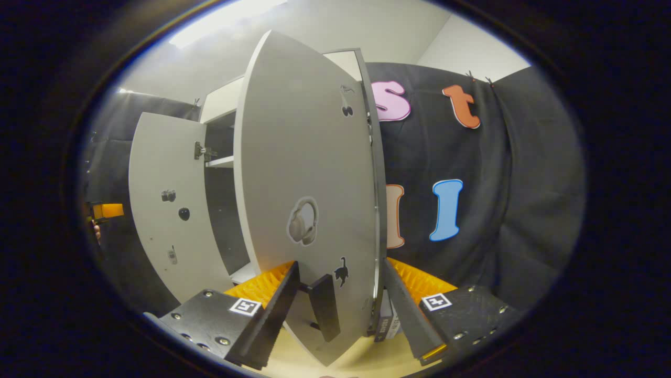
Question: At what distance from the camera does pixel <257, 281> appear?
Answer: 9.9 centimetres

Question: At what distance from the camera does pixel <216, 289> appear?
Answer: 33.9 centimetres

Question: At what distance from the camera does pixel <385, 245> appear?
Answer: 32.7 centimetres

Question: At what distance from the camera does pixel <474, 147> appear?
Answer: 52.6 centimetres

Question: At what distance from the camera does pixel <390, 105> appear?
Answer: 56.4 centimetres

Question: At what distance from the camera does pixel <421, 248> appear?
Answer: 63.7 centimetres

